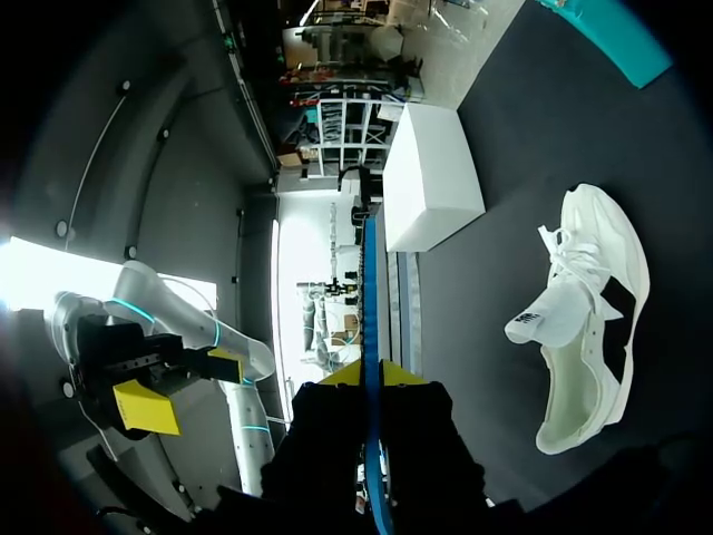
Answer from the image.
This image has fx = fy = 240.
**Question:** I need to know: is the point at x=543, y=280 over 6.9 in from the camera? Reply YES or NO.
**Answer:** YES.

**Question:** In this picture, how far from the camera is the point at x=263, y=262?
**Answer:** Estimated at 442 cm.

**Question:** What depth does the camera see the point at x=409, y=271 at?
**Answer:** Looks like 103 cm.

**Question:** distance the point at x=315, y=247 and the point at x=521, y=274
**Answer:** They're about 436 cm apart.

